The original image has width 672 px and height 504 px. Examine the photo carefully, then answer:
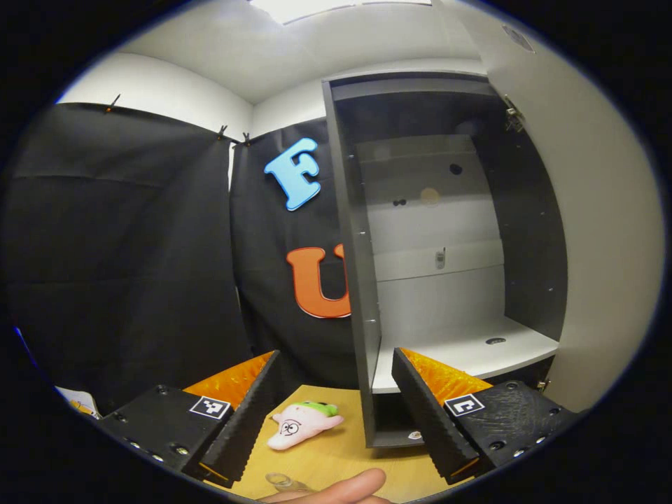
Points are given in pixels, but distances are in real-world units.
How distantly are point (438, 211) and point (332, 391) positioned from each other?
0.764 m

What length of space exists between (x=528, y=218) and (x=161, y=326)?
41.45 inches

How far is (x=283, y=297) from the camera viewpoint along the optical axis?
31.57 inches

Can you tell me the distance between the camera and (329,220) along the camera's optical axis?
78.0 cm

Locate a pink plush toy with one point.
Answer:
(301, 424)

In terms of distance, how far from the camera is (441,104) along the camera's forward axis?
0.319m

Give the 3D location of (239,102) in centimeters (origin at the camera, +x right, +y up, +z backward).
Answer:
(-80.4, 140.5, -133.0)

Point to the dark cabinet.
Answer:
(353, 280)

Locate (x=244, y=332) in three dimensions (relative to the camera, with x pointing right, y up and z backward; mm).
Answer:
(-388, -383, -837)

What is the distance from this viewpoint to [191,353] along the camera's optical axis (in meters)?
0.617

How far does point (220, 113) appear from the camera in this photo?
1.172 metres

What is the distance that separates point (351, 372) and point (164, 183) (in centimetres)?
103.3

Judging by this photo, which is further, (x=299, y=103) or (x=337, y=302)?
(x=299, y=103)

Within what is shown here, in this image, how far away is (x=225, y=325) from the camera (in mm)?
770

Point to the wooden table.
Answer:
(343, 454)

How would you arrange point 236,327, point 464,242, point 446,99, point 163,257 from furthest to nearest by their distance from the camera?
point 236,327, point 163,257, point 464,242, point 446,99

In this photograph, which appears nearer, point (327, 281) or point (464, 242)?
point (464, 242)

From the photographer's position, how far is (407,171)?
0.510 m

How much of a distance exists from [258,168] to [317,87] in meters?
1.077

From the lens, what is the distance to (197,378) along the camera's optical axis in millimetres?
602
